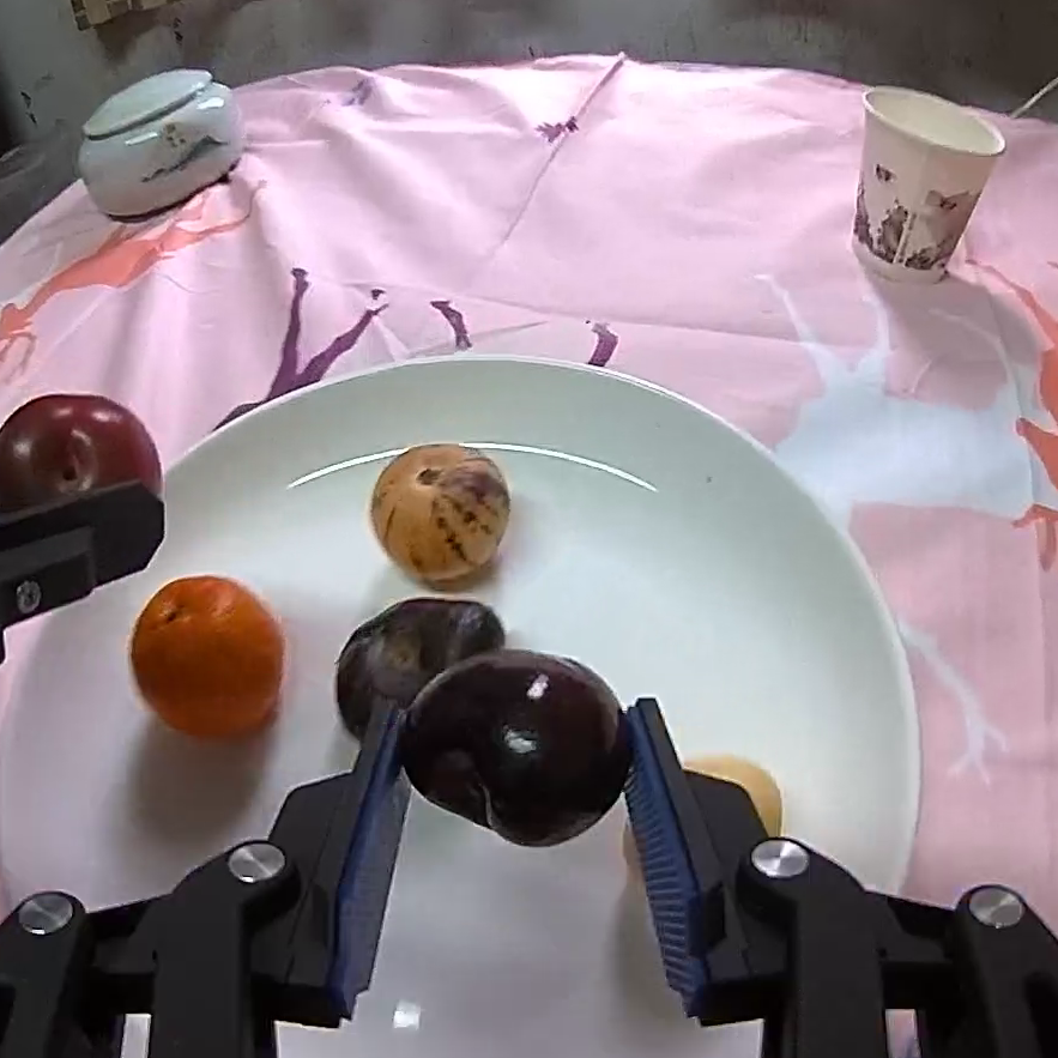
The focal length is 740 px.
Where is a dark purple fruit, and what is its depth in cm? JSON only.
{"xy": [514, 739], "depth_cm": 10.1}
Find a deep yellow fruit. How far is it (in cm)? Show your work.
Location: (441, 502)
Opposite edges: (415, 578), (462, 446)
Size in pixels = √((462 - 415)² + (578 - 446)²) = 140 px
Physical size ≈ 4.1 cm
Depth = focal length × physical size / size in pixels = 740 × 4.1 / 140 = 21.7 cm
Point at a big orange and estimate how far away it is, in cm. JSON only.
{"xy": [207, 648], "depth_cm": 18.3}
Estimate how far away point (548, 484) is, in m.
0.242
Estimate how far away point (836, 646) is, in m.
0.182
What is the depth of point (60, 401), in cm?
12.8
